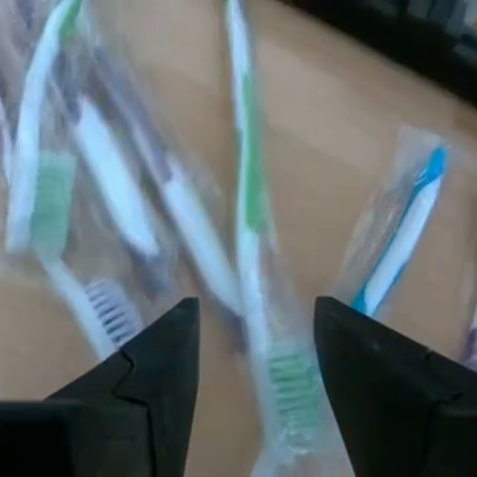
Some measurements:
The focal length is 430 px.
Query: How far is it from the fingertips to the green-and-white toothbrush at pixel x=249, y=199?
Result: 0.054 m away.
